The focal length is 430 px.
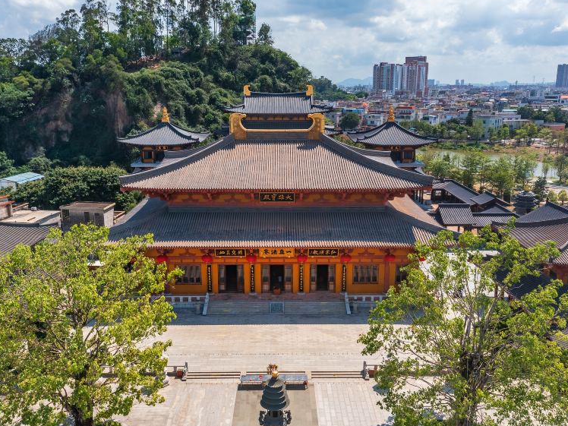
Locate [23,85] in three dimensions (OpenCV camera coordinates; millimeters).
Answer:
(-43506, -21290, 71789)

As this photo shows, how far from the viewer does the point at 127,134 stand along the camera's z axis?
2739 inches

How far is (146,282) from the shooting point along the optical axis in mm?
13855

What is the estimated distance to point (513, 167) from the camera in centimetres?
6288

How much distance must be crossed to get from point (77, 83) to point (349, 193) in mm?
67135

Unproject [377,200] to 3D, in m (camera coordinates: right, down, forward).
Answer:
(5.31, -0.70, 24.55)

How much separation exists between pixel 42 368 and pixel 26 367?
0.39m

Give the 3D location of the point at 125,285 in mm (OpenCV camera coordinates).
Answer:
(-4899, 2231, 13364)

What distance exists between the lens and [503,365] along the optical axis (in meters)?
11.2

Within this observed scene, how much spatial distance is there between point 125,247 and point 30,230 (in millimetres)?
14053

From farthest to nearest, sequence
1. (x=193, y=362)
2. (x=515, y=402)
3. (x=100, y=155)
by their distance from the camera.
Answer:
1. (x=100, y=155)
2. (x=193, y=362)
3. (x=515, y=402)

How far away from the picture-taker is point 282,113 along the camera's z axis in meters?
41.1

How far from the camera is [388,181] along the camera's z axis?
23648mm

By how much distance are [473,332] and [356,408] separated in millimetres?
6131

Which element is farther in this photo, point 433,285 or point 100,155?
point 100,155

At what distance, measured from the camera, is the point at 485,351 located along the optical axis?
38.9 ft

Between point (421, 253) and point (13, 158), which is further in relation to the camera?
point (13, 158)

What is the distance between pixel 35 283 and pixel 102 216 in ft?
60.7

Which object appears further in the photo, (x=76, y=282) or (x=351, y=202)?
(x=351, y=202)

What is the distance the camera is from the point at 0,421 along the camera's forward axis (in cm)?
1062

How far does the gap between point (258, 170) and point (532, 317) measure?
16.8 m

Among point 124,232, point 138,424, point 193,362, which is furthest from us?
point 124,232

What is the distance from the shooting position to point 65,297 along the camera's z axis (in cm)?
1222
